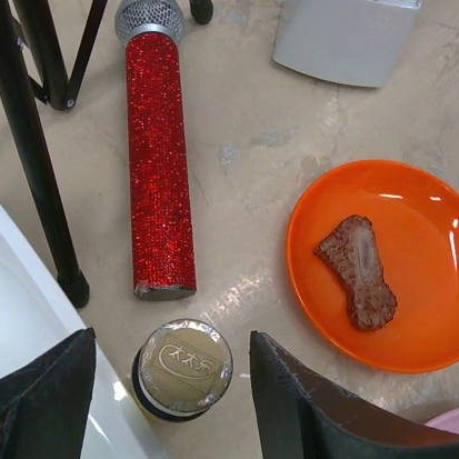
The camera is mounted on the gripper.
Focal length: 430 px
For someone facing the camera, would it be right to tell them the white metronome is on their right compared to the red glitter microphone? No.
If I drag the white metronome straight toward the red glitter microphone, which way does it move in the image, left or right? Left.
